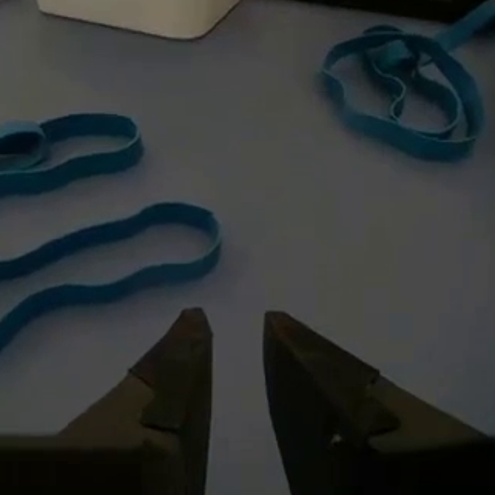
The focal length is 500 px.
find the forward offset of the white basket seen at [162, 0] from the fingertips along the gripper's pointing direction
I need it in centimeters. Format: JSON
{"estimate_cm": 37.0}
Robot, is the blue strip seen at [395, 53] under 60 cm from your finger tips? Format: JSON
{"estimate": true}
